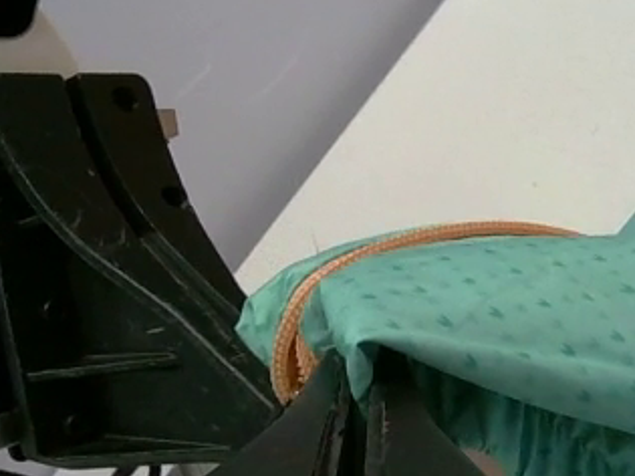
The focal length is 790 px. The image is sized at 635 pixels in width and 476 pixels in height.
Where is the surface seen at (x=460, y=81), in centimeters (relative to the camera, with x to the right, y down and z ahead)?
(12.3, -13.3, 67.5)

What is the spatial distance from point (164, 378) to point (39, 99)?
3.23 inches

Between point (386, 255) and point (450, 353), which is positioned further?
point (386, 255)

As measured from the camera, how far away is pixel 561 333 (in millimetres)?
135

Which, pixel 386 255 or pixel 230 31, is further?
pixel 230 31

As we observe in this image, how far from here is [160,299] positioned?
189mm

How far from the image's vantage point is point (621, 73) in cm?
51.3

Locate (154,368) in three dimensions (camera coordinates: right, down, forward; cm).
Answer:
(-3.9, 3.1, 19.2)

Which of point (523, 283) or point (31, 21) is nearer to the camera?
point (523, 283)

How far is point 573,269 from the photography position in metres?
0.15

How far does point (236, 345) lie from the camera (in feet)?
0.60

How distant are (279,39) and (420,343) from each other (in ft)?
2.30

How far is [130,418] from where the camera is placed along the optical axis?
204 mm

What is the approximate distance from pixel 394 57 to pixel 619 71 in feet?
1.17

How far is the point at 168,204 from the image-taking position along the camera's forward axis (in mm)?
222

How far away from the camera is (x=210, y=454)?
0.18m

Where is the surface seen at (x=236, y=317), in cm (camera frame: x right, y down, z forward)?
(-1.9, 1.9, 19.0)

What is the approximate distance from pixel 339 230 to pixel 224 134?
19.0cm

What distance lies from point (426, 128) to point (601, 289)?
1.779 ft

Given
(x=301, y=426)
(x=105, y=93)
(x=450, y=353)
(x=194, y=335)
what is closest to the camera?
(x=301, y=426)

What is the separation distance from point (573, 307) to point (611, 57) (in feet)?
1.46

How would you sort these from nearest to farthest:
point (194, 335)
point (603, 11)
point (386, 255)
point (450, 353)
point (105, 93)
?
point (450, 353)
point (386, 255)
point (194, 335)
point (105, 93)
point (603, 11)

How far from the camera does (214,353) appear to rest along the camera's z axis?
179 mm
